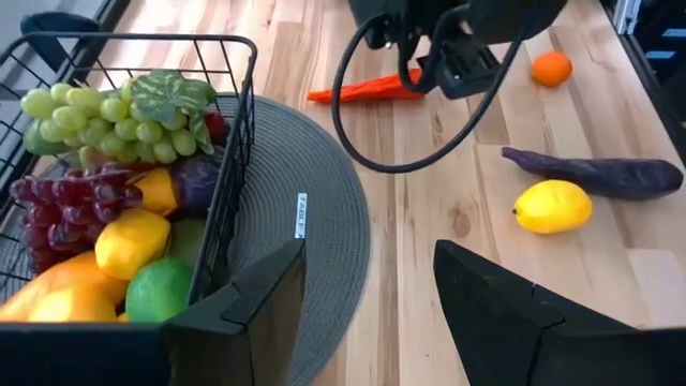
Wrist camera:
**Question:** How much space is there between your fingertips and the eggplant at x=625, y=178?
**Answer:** I estimate 34.4 cm.

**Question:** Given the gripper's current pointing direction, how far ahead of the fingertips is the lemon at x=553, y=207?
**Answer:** Looks like 19.0 cm.

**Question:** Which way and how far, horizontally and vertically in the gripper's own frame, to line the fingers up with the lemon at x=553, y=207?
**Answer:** Shift 17.5 cm right and 5.9 cm down.

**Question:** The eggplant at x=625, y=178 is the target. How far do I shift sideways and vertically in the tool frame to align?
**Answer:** Go 26.0 cm right and 4.2 cm down.

